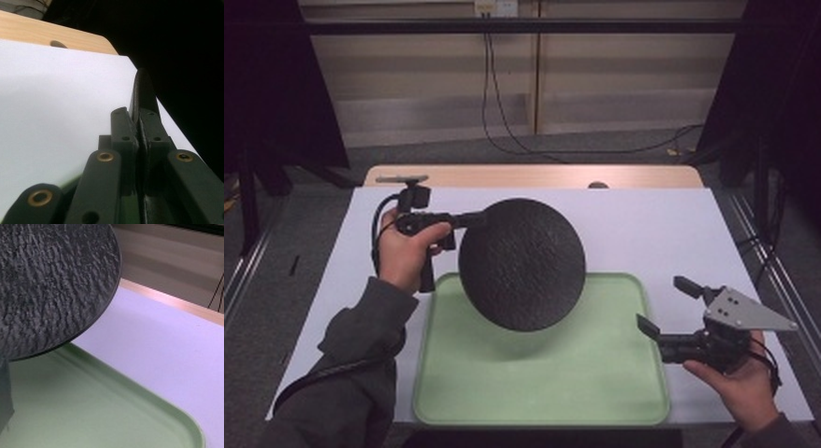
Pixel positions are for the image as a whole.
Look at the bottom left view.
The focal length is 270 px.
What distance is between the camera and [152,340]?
369 millimetres

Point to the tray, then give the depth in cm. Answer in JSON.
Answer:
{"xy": [87, 428], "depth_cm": 22.3}

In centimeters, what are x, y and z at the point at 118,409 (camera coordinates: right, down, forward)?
(0.6, 6.9, 24.5)

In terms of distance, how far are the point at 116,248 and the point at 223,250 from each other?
4.322ft

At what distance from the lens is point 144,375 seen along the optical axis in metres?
0.299

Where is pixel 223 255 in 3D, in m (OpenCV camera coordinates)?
(0.572, -0.415, 1.404)

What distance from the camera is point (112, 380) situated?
0.910ft

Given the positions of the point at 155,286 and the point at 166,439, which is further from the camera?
the point at 155,286

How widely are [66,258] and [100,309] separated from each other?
69mm

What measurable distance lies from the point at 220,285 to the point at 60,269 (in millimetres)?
1381

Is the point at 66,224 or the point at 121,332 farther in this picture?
the point at 121,332

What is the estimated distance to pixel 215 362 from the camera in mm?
338

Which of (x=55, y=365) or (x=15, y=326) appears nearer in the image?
(x=15, y=326)

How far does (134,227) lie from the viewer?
1623 millimetres

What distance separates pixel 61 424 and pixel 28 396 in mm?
47

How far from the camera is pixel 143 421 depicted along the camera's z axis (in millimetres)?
236

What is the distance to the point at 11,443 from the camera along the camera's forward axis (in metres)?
0.202

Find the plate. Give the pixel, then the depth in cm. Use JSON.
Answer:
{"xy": [4, 276], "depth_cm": 25.5}

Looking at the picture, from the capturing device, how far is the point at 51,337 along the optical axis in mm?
230
